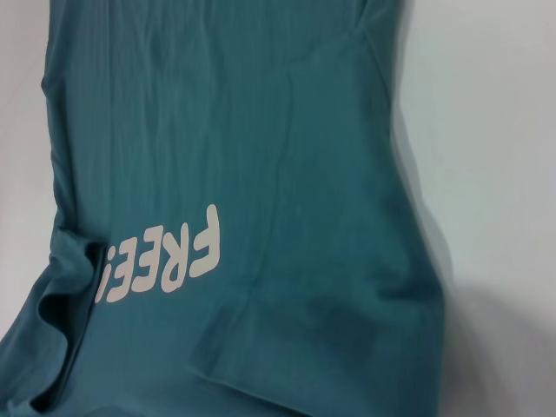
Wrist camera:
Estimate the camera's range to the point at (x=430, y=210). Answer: Estimated at 0.243 m.
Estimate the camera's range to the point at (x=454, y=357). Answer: Estimated at 0.228 m.
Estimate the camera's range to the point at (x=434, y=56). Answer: Estimated at 0.248 m.
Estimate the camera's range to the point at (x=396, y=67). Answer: Estimated at 0.265 m.
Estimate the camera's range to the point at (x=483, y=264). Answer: Estimated at 0.222 m.
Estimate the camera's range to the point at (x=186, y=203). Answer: Estimated at 0.395 m.
